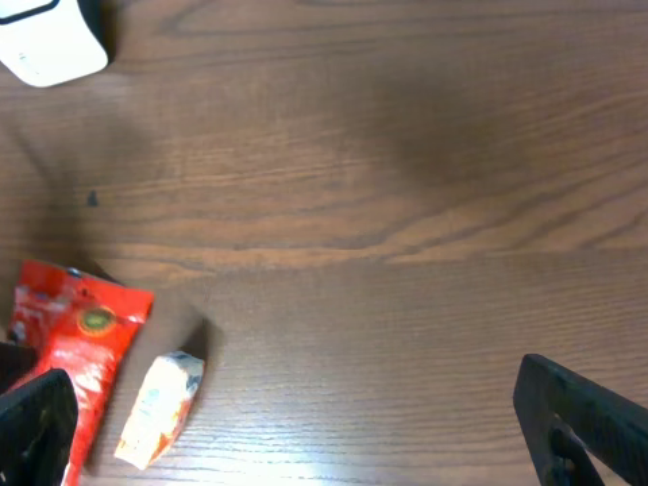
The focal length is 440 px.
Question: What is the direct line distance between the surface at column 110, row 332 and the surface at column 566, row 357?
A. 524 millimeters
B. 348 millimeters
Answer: B.

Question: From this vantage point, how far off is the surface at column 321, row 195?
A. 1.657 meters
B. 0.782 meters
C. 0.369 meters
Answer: C.

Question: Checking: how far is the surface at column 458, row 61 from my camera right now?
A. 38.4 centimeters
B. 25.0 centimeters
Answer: A.

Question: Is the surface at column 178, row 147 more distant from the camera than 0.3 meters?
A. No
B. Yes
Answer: B.

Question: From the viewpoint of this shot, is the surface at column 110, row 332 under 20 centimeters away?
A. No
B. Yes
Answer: A.

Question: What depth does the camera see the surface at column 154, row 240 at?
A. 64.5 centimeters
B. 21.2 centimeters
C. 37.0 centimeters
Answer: C.

